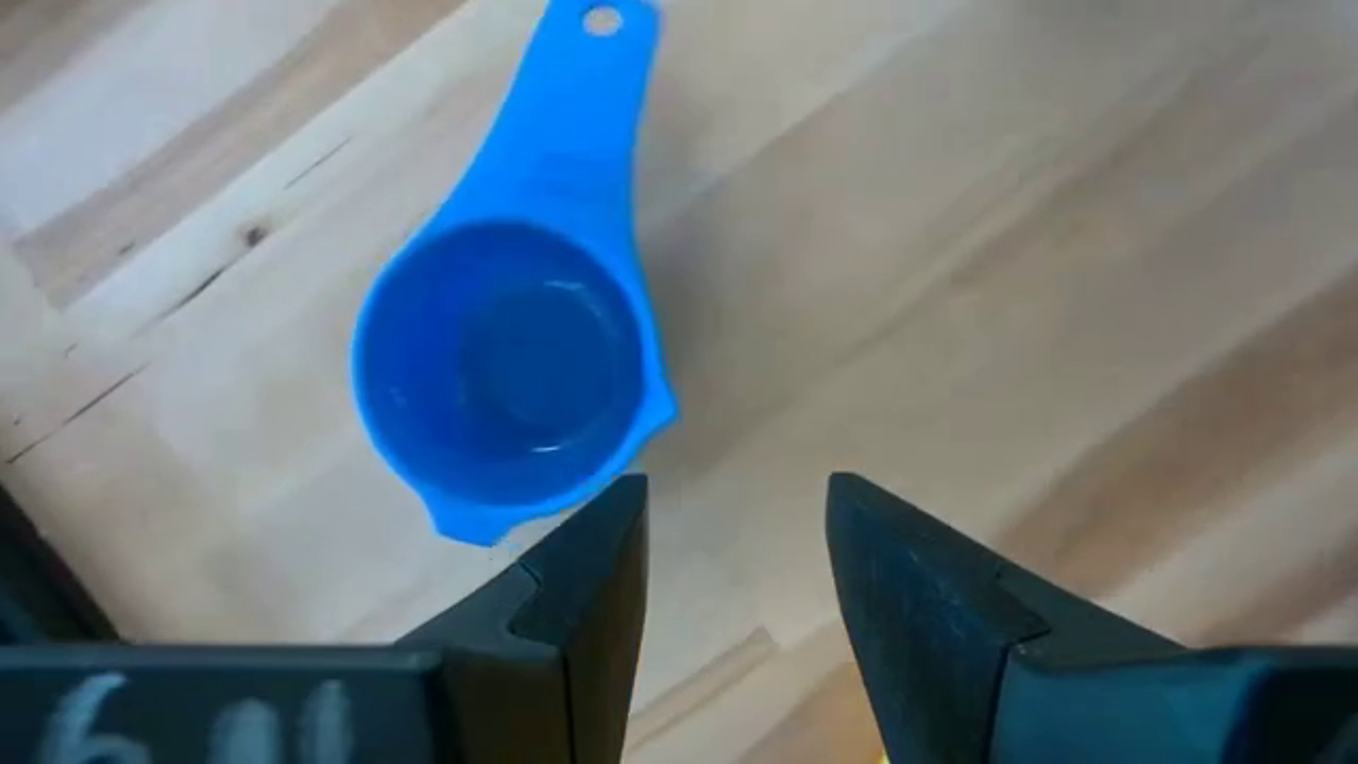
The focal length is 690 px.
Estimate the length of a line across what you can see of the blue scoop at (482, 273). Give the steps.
Actual span ≈ 6.4 cm
Endpoints: (378, 278), (639, 267)
Apparent span = √((639 - 378)² + (278 - 267)²) = 261 px
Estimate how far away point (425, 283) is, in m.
0.182
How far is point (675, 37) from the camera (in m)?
0.207
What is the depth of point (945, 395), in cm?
21.3
